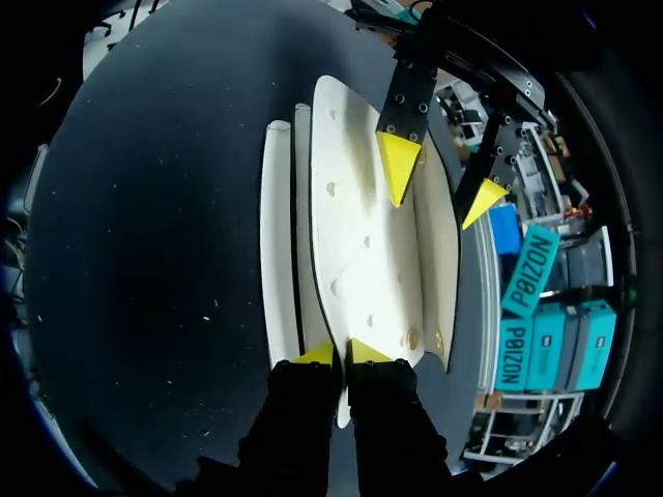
Query: Checking: how far is the spot at pixel (229,234) from my camera right now?
Result: approximately 0.116 meters
Query: Checking: how far is the spot at pixel (373,175) from my camera right now?
Result: approximately 0.137 meters
Query: Checking: how far is the spot at pixel (217,425) from my camera right now?
Result: approximately 0.087 meters
